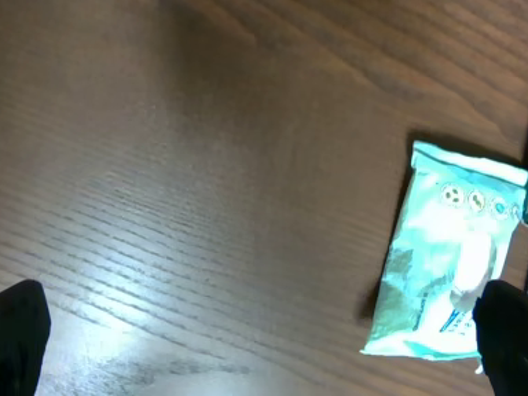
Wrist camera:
**If the pale green packet near [464, 202] were pushed directly away from the centre of the photo, which way would it move in the image, left or right?
1) left
2) right**
2

**Judged from the camera's view, is the sentence 'the pale green packet near [464, 202] is not on the gripper's right' false or true?
1) true
2) false**
2

